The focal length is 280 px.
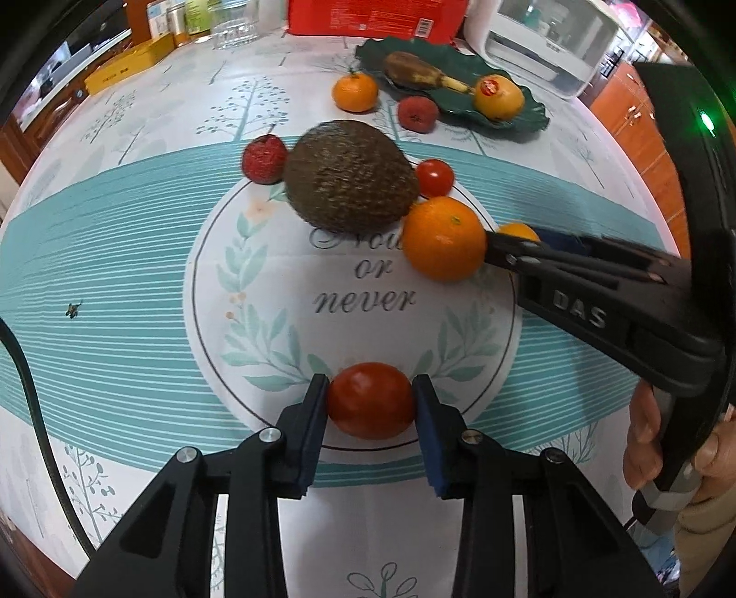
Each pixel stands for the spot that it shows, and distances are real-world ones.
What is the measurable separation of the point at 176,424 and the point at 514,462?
0.15 metres

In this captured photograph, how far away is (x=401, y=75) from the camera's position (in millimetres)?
171

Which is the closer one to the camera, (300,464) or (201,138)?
(300,464)

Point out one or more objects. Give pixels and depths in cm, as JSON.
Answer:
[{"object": "red tomato", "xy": [370, 400], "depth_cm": 10.1}]

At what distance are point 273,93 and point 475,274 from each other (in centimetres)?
25.1

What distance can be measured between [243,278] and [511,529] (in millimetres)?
155

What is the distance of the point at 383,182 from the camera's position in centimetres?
12.1

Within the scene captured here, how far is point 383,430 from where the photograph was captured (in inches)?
4.08

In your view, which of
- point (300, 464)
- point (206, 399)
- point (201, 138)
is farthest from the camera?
point (201, 138)

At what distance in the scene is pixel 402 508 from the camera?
0.12m

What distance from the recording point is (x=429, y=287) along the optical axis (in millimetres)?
156

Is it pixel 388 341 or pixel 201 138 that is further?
pixel 201 138

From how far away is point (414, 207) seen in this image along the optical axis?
0.14 m

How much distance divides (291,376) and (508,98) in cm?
29.7

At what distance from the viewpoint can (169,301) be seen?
13.2cm

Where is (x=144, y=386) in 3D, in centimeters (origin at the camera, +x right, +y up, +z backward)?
(-12.0, -4.0, -11.5)

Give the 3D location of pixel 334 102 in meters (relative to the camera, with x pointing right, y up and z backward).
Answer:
(-0.029, 0.191, -0.206)

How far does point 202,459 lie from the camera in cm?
6.3
